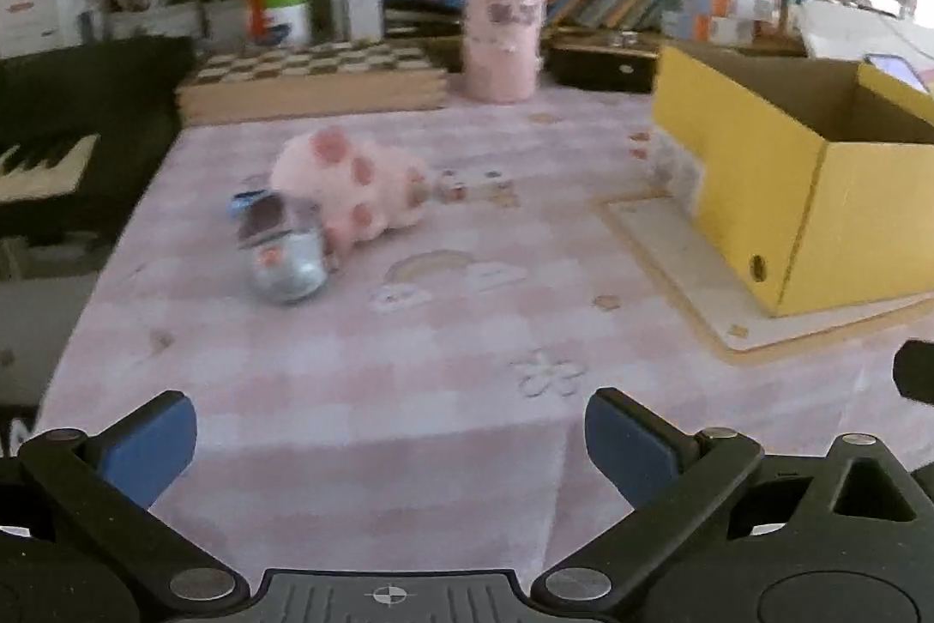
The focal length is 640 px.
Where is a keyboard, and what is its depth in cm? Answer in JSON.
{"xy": [49, 143], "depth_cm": 59.7}
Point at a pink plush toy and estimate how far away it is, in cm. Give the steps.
Pixel: (369, 186)
Endpoints: (309, 133), (393, 228)
Size in the image = √((393 − 309)² + (228 − 133)²) = 127 px
Real size ≈ 8.3 cm
Depth = focal length × real size ÷ size in the image = 640 × 8.3 ÷ 127 = 41.8 cm
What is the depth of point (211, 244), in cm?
44.7
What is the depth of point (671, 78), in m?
0.465
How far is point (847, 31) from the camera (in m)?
0.715
